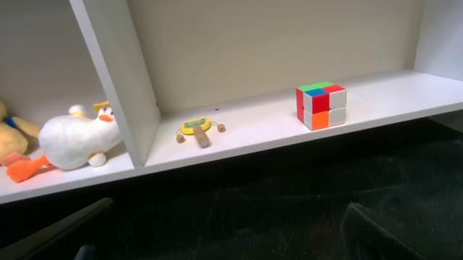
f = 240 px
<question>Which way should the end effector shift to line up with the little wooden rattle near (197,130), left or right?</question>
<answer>left</answer>
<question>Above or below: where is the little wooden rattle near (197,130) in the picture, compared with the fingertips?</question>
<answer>above</answer>
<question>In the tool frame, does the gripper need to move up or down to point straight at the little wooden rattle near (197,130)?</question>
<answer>down</answer>
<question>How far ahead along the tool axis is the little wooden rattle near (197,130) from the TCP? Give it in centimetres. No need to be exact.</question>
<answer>25</answer>
